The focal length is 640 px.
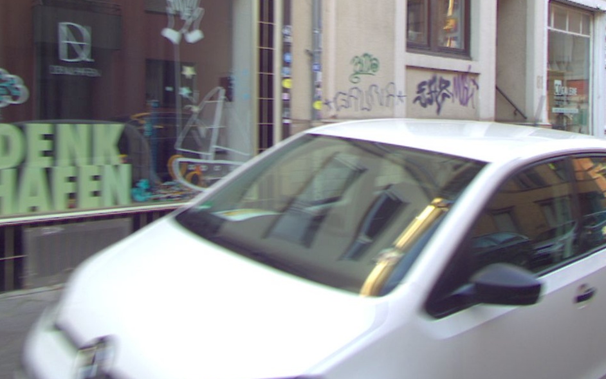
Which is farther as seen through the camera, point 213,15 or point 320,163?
point 213,15

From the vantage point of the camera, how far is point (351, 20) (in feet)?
23.9

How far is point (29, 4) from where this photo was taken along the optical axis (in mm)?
5114

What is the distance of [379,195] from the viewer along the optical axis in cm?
409

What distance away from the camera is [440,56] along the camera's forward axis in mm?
8488

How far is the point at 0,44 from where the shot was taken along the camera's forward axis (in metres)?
5.22

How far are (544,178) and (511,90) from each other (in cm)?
807

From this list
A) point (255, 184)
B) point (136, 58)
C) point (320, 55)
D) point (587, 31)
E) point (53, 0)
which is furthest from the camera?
point (587, 31)

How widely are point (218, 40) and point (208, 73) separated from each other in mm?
441

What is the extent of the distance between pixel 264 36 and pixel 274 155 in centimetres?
337

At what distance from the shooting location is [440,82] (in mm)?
8561

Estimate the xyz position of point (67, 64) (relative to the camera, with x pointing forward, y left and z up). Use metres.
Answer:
(5.65, 2.14, 1.09)

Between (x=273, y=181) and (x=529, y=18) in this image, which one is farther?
(x=529, y=18)

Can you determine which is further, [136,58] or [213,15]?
[213,15]

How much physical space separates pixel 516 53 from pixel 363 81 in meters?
4.15

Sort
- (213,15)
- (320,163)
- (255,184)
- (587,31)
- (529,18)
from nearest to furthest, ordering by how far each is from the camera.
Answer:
(320,163), (255,184), (213,15), (529,18), (587,31)

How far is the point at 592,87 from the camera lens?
12148mm

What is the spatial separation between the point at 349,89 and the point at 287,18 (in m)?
1.30

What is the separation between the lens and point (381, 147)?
2.90 m

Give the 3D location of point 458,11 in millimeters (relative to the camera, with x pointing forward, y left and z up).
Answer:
(9429, -2328, 2562)

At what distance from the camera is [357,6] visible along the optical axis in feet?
24.1

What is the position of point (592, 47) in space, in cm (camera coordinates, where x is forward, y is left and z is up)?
(1209, -550, 260)

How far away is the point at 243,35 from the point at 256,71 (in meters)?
0.43
